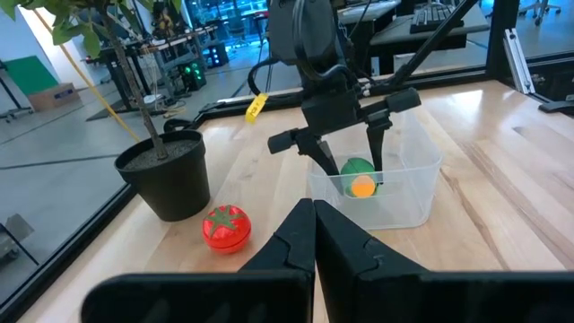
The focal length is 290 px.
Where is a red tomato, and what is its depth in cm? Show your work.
Location: (226, 221)
Opposite edges: (209, 212), (243, 246)
Span in pixels = √((243 - 209)² + (246 - 212)²) = 48 px
Real span ≈ 5.5 cm
Depth = focal length × real span / span in pixels = 290 × 5.5 / 48 = 33.2 cm
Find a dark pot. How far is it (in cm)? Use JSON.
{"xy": [170, 184], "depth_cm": 37.2}
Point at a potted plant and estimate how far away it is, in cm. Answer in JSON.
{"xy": [160, 165], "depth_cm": 35.2}
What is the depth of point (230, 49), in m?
4.947
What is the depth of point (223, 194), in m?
0.453
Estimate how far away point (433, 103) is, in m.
0.607
